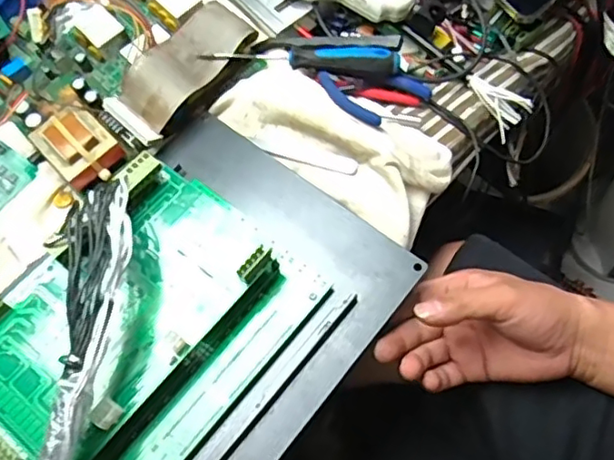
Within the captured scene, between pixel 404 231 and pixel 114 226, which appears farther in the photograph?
pixel 404 231

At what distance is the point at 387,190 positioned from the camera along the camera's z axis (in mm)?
460

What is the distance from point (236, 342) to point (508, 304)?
0.186 m

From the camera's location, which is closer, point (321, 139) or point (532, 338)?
point (532, 338)

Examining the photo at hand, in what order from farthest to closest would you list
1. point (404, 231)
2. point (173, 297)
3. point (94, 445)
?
point (404, 231) > point (173, 297) > point (94, 445)

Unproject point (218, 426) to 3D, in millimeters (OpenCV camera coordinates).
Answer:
(-56, 127, 403)

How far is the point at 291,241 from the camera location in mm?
451

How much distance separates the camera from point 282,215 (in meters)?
0.469

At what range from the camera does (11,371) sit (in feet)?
1.284

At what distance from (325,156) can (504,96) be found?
0.544 feet

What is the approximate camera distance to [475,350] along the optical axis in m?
0.459

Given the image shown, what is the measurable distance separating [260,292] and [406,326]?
0.113 m

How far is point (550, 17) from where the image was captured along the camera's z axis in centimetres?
55.7

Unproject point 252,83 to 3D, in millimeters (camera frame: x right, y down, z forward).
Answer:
(-44, -120, 502)

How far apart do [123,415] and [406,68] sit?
369 mm

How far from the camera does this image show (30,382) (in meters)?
0.389

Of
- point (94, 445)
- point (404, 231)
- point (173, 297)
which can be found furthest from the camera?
point (404, 231)

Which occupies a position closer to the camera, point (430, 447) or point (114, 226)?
point (114, 226)

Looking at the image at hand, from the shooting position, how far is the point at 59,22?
0.563 m

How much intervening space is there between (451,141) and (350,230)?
0.435ft

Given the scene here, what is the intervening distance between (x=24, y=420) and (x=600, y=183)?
42.27 inches

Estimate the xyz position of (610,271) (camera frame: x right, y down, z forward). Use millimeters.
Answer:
(555, 76, 1081)

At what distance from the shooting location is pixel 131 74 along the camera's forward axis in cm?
47.8
